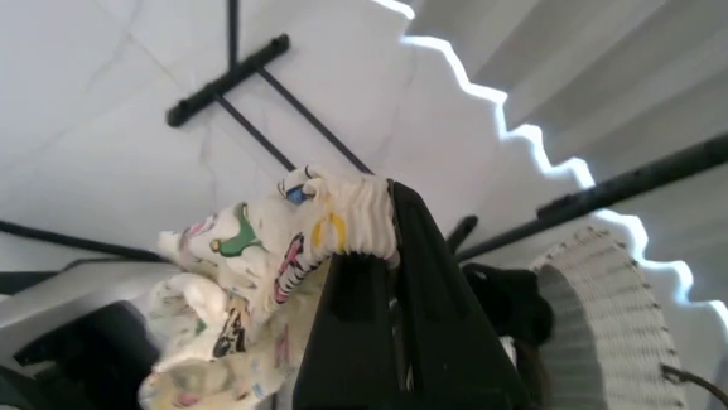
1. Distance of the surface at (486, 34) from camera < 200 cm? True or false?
true
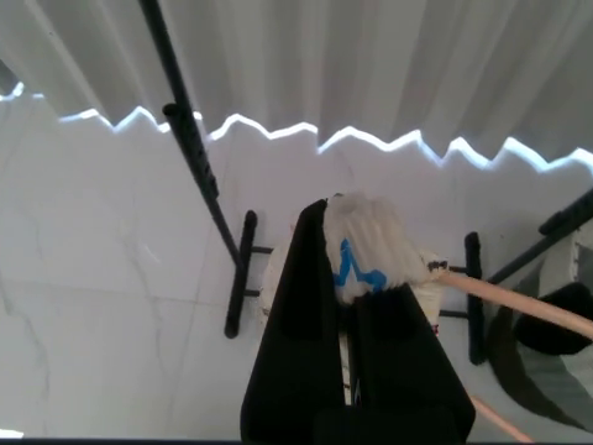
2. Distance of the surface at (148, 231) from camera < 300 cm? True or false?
true
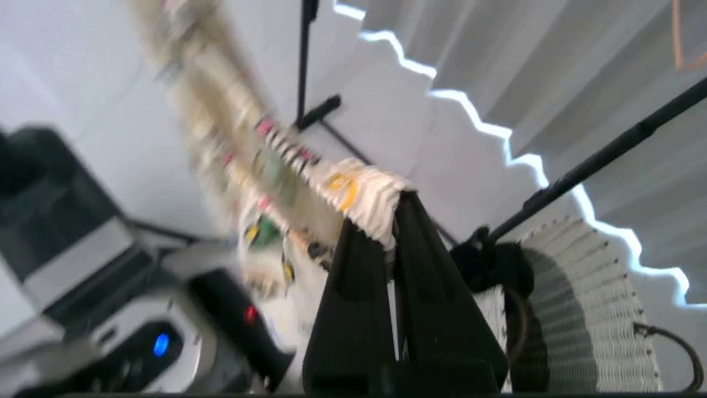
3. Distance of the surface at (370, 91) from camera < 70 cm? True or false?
false
